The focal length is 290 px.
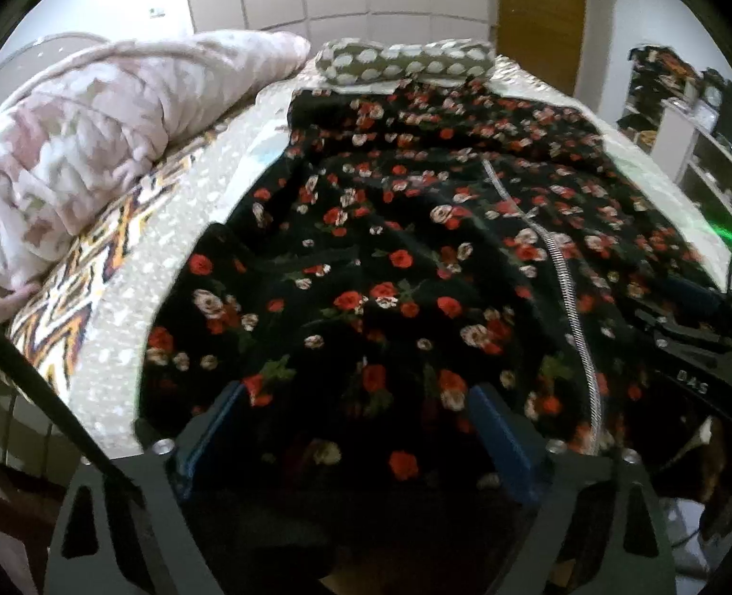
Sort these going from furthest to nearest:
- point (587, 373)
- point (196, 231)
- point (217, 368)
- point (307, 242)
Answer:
1. point (196, 231)
2. point (307, 242)
3. point (217, 368)
4. point (587, 373)

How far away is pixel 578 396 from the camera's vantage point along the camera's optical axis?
0.107m

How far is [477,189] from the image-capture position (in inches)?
9.09

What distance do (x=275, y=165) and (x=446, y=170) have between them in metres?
0.163

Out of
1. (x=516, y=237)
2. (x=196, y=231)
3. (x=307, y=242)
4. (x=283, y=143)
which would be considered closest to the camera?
(x=516, y=237)

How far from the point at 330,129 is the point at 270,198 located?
0.146 meters

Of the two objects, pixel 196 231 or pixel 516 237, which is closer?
pixel 516 237

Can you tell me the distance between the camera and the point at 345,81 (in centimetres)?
52.3

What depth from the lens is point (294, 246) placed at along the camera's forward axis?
20.9 centimetres

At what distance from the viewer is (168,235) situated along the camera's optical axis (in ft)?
0.811

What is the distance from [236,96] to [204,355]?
0.656 m

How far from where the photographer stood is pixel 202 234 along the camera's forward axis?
167 mm

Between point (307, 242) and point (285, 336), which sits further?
point (307, 242)

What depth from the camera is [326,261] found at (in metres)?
0.188

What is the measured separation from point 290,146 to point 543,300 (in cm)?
27.2

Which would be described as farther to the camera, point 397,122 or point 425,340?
point 397,122

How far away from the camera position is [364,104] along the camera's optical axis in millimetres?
285

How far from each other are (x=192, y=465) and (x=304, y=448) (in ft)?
0.236

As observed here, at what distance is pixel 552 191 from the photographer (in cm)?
23.2

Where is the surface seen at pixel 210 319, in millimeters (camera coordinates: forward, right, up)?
(147, -86, -12)

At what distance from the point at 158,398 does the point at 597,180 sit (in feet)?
1.490

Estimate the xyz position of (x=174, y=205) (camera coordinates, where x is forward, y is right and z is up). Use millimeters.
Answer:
(283, -227, 110)

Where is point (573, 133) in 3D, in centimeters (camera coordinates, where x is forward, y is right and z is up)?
(28.5, 29.1, 23.0)
